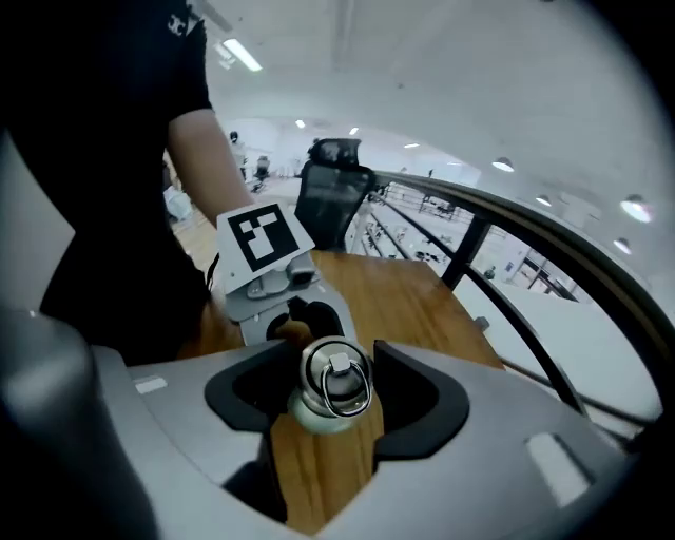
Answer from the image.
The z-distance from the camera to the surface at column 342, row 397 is 7.7 centimetres.
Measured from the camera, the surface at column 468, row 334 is 27.6 centimetres away.
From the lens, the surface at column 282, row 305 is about 14.4 centimetres away.
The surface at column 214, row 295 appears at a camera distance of 26.6 centimetres.
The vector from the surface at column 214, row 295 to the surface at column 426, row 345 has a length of 42.0 centimetres.
